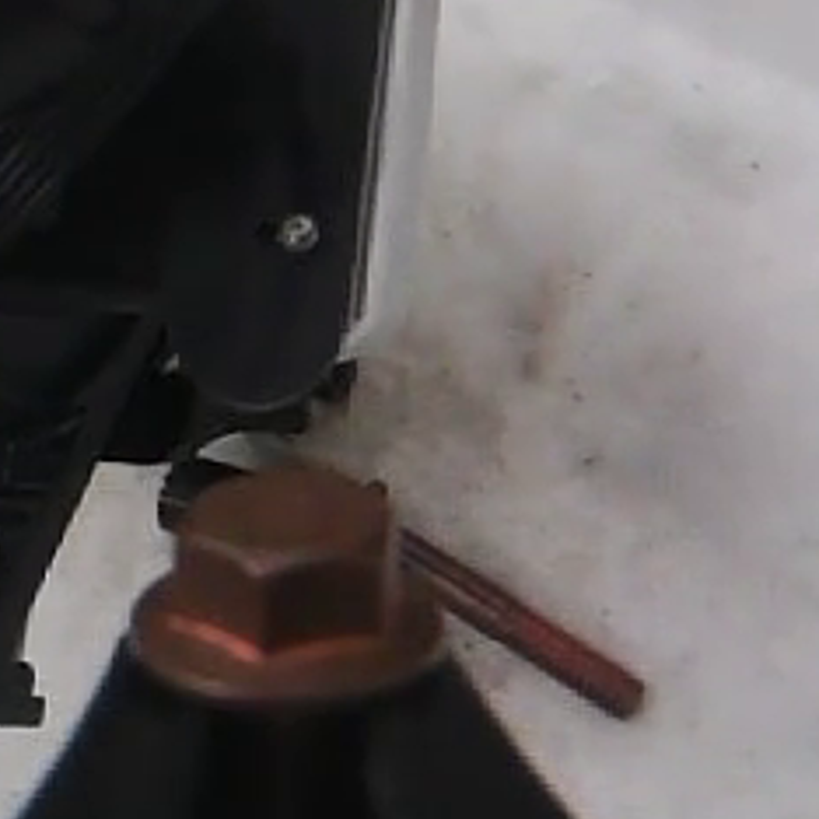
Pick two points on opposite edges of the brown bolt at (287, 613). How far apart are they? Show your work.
Actual span ≈ 1.5 cm
Opposite edges: (287, 470), (287, 705)
Span in the image = 705 - 470 = 235 px
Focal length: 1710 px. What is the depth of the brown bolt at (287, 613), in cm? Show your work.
Depth = focal length * actual span / span in the image = 1710 * 1.5 / 235 = 10.9 cm
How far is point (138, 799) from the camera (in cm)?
9.1
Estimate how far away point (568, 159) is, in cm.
37.3
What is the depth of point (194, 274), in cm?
23.8
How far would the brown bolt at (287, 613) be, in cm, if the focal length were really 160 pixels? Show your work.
Depth = focal length * actual span / span in the image = 160 * 1.5 / 235 = 1.0 cm
